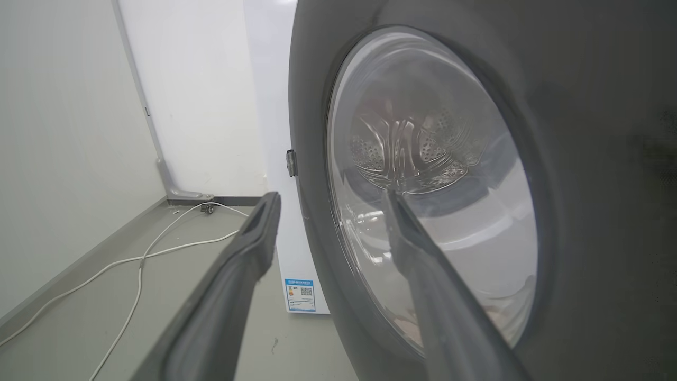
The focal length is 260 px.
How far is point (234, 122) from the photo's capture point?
108.6 centimetres

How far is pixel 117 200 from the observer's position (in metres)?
0.97

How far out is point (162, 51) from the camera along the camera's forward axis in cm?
97.8

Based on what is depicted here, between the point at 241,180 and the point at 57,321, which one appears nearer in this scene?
the point at 57,321

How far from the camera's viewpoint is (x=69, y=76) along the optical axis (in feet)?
2.54

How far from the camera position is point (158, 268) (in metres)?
0.90

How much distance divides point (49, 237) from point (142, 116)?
21.84 inches

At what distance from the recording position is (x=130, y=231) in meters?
1.03

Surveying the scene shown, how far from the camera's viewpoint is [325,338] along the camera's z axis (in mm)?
648

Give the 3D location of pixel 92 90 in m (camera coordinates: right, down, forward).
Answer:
(-0.827, -0.314, 0.847)

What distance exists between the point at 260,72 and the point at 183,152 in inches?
36.60

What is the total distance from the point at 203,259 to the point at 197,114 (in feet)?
1.93

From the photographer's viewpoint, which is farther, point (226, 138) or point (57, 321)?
point (226, 138)

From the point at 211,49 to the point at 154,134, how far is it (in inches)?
18.34

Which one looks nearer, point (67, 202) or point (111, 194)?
point (67, 202)

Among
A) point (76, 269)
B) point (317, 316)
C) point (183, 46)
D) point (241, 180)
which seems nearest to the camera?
point (317, 316)

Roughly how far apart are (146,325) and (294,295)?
43.6 centimetres

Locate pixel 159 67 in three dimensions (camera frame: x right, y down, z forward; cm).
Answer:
(-69.6, -45.5, 100.6)

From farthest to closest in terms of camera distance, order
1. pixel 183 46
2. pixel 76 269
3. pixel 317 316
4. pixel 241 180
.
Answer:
pixel 241 180, pixel 183 46, pixel 76 269, pixel 317 316

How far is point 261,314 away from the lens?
71.9 centimetres

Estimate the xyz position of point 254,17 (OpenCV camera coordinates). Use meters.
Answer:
(-0.127, -0.254, 0.395)

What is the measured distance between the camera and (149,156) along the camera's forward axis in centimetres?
111.9

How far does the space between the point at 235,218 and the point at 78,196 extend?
0.53m
